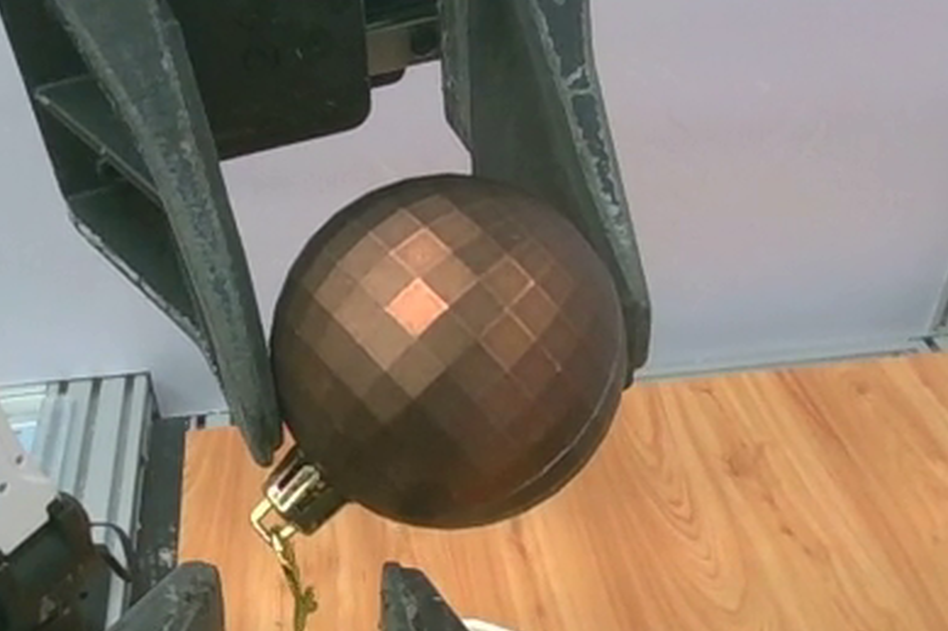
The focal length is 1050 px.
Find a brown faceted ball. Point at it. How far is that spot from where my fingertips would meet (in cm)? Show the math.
Where the fingertips would meet: pixel (295, 591), depth ≈ 14.9 cm
Brown faceted ball: pixel (444, 334), depth ≈ 12.2 cm
Forward = object depth - fingertip depth = 12.2 - 14.9 = -2.7 cm
Right of the fingertips ≈ 1.8 cm
Down from the fingertips ≈ -3.3 cm
Total distance = √(forward² + right² + down²) = √((-2.7)² + 1.8² + (-3.3)²) = 4.6 cm
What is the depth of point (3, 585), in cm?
59.2
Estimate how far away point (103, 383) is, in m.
0.927
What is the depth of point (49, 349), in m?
0.911
